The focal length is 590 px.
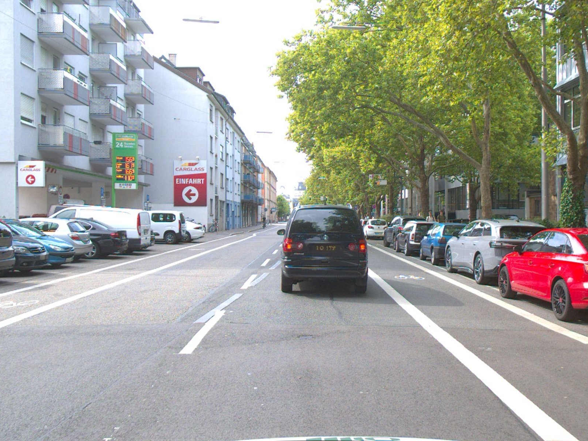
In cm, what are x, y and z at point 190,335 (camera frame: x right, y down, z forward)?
(-129, 137, 748)

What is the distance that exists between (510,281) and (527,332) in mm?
3839

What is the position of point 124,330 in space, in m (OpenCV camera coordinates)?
(-2.28, 1.41, 8.11)

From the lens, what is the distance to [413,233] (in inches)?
963

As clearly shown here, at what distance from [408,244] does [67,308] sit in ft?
55.1

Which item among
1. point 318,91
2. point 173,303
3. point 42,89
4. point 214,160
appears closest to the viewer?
point 173,303

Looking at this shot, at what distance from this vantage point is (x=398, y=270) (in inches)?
675

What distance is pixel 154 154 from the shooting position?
55.2 metres

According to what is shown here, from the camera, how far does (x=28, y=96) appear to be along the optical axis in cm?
3082

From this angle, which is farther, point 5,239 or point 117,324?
point 5,239

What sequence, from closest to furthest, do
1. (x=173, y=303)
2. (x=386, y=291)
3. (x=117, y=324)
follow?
(x=117, y=324)
(x=173, y=303)
(x=386, y=291)

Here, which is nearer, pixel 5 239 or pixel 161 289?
pixel 161 289

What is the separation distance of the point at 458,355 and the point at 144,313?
5.05 m

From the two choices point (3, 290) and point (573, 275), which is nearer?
point (573, 275)

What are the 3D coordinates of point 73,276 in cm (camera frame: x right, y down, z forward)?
(-591, 143, 1622)

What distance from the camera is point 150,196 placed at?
55172mm

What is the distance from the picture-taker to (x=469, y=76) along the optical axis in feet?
56.6

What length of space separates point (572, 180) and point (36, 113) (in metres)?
26.2

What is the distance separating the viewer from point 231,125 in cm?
7264

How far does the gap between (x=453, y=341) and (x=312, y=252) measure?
4124mm

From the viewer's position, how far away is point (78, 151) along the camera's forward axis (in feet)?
110

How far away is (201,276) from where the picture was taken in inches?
591

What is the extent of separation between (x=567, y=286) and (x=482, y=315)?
1.39m
